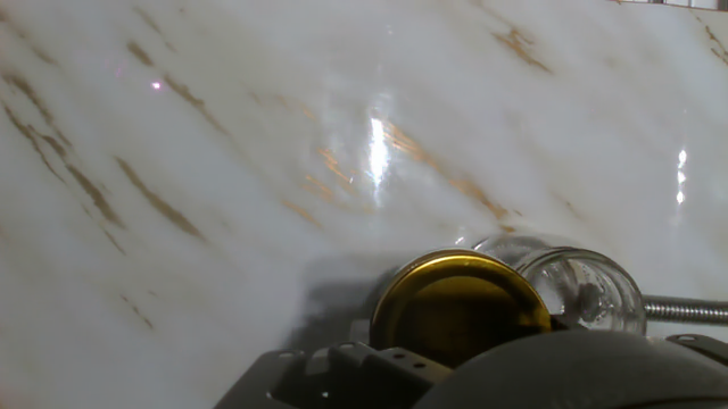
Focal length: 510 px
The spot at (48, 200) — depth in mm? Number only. 315
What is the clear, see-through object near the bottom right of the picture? It looks like a clear glass jar.
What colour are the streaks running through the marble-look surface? Brownish gold
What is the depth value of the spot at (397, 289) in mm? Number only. 202
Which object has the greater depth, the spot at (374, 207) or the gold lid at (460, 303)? spot at (374, 207)
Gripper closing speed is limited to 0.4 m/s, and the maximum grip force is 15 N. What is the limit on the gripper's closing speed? The gripper's closing speed is limited to 0.4 m/s.
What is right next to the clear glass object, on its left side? A round gold lid is next to it on the left.
